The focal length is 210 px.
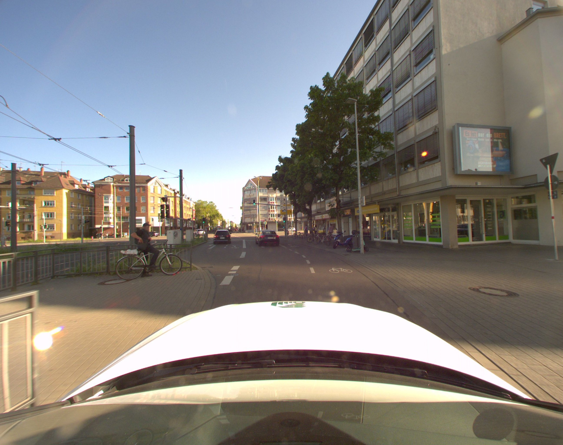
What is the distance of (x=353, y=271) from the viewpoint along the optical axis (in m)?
7.01

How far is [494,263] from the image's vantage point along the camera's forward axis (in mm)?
7801

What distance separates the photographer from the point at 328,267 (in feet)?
25.4

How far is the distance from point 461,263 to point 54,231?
8874cm

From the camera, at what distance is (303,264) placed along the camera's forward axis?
8552 mm

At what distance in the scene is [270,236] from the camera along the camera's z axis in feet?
57.5

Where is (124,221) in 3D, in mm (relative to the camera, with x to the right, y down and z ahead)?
(-50310, 222, 65985)

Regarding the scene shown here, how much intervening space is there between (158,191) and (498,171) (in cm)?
8122

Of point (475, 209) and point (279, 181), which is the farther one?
point (279, 181)

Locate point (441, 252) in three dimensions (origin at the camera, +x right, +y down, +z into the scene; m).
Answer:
(7.78, 1.54, 10.53)

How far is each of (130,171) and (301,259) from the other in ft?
29.7

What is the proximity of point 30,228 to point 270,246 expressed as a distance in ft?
271

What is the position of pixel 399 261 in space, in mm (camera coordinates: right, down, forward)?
(4605, 1619, 8509)

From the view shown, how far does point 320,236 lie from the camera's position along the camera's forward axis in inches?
747

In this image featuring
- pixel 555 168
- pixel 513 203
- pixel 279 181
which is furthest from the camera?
pixel 279 181

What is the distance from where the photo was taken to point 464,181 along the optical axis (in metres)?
12.2

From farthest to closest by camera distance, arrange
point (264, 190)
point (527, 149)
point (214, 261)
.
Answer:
point (264, 190) > point (527, 149) > point (214, 261)

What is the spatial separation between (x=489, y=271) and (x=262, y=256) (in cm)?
895

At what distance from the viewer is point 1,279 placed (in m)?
7.09

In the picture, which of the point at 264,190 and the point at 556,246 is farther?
the point at 264,190

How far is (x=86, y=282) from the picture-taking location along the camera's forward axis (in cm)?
604

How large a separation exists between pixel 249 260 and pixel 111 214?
75.6 m

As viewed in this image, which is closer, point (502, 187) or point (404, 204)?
point (502, 187)
